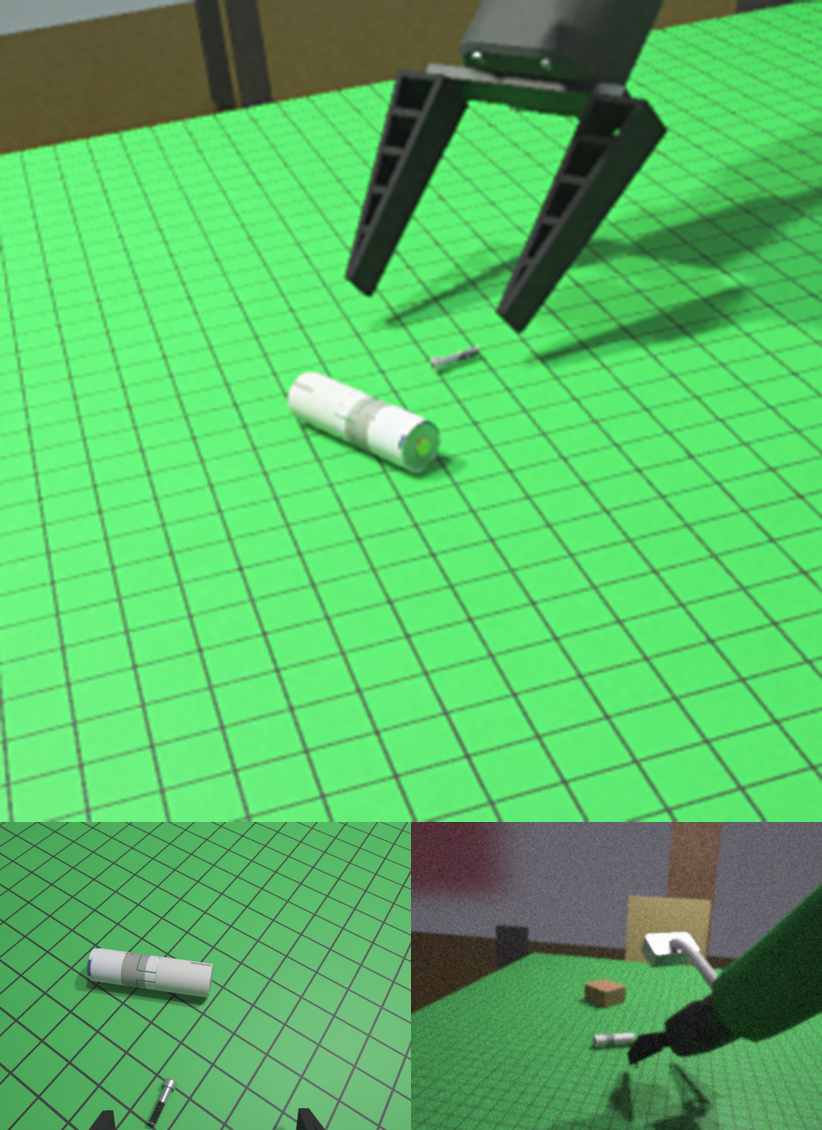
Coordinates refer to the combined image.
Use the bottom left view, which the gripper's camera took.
Guess how far the battery near (x=150, y=972) is from the lens. 17.0 cm
Straight-line distance, the surface at (x=394, y=1008) to the battery near (x=150, y=972)? 13.4 cm
Is the separation between the bolt near (x=163, y=1099) and the camera under 21 cm? (Y/N) Y
What's the camera depth reading for the surface at (x=197, y=949)? 19.8 cm
